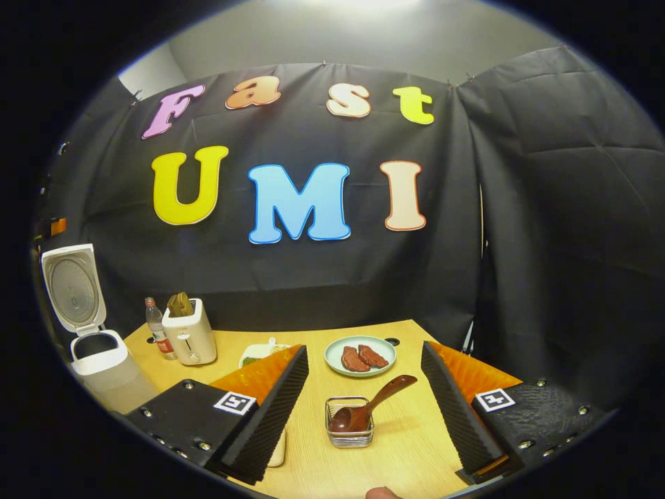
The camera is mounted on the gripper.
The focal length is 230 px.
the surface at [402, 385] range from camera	239 millimeters
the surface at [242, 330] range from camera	721 millimeters
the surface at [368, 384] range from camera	433 millimeters
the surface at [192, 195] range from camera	659 millimeters
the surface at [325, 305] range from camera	751 millimeters
